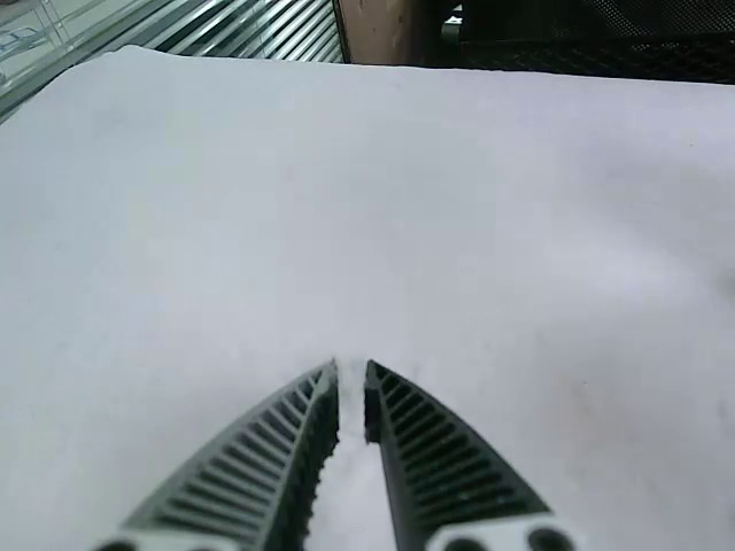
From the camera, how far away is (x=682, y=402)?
212 mm

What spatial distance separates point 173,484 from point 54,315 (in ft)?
0.766

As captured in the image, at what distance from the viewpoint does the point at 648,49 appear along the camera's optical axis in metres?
0.634

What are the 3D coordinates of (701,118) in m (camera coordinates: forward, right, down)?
(0.347, 0.222, -0.105)

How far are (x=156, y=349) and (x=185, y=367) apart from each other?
0.021 meters

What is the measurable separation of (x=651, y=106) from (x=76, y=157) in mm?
423

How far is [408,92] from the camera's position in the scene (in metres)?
0.415

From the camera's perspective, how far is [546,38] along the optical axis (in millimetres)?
683

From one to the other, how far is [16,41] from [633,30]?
679 millimetres

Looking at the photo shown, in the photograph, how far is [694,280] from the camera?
253mm

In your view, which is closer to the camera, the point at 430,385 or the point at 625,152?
the point at 430,385

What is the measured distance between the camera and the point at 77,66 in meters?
0.522

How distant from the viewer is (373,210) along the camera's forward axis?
0.315 metres

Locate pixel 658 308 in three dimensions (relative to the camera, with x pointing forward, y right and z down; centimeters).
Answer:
(24.4, 13.6, 1.5)

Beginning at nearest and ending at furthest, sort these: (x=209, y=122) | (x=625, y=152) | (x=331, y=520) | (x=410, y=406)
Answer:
(x=410, y=406) < (x=331, y=520) < (x=625, y=152) < (x=209, y=122)

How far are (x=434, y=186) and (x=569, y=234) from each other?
86 millimetres

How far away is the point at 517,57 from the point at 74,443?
0.700 m

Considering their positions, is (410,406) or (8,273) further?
(8,273)

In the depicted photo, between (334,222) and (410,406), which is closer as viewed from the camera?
(410,406)

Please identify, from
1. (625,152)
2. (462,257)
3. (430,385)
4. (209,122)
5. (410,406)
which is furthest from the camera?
(209,122)

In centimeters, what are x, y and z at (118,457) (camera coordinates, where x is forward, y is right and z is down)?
(21.9, -10.5, 7.6)

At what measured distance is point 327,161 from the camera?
1.171 ft

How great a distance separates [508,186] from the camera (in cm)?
31.8
